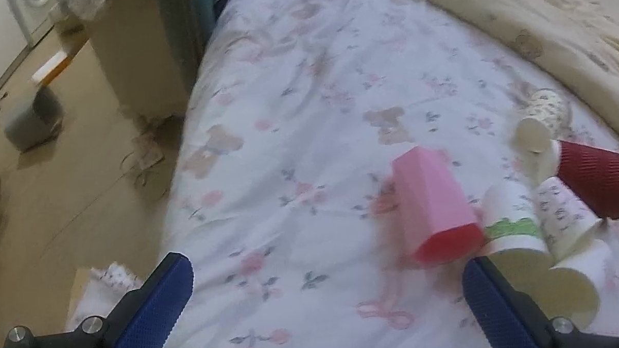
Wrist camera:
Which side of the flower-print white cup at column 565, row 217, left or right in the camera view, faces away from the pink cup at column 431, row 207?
Right.
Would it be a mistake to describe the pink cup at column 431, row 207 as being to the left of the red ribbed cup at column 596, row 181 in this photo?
No.
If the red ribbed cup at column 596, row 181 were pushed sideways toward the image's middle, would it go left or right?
Left.
